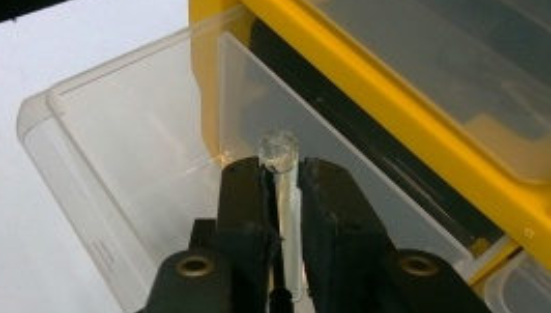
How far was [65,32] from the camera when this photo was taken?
0.304 meters

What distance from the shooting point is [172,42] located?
0.158 metres

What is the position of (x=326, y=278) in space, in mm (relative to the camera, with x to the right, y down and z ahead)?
(9, 22, 80)

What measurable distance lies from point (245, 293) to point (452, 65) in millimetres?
77

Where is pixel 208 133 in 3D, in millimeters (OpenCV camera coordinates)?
(-31, -10, 207)

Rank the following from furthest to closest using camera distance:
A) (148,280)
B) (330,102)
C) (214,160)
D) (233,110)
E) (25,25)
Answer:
(25,25) → (214,160) → (233,110) → (330,102) → (148,280)

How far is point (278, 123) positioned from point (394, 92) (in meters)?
0.049

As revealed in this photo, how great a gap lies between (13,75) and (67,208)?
0.200m

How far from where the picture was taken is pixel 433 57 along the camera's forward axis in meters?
0.119

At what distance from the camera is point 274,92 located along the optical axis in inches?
6.28

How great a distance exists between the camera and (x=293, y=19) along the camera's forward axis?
14.9 cm

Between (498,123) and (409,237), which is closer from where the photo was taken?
(498,123)

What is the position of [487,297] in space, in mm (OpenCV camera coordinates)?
(56, 38, 122)

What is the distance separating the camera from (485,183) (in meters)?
0.115

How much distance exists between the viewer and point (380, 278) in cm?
7.4

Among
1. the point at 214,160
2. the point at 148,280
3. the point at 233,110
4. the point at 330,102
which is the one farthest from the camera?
the point at 214,160

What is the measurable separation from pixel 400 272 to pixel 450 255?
58 mm

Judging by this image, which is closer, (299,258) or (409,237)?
(299,258)

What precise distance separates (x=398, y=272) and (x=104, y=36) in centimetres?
29.1

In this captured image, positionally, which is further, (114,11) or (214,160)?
(114,11)

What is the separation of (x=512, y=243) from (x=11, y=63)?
0.295 meters

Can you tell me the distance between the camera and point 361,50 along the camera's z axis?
0.136 m

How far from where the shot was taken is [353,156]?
0.140 metres
